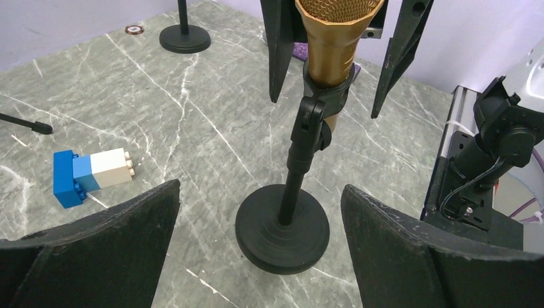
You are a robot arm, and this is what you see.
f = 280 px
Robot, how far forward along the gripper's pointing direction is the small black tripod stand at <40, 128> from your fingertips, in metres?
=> 0.191 metres
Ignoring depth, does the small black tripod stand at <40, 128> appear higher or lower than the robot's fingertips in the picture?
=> higher
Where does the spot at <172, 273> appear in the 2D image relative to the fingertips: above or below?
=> below
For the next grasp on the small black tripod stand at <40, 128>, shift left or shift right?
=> left
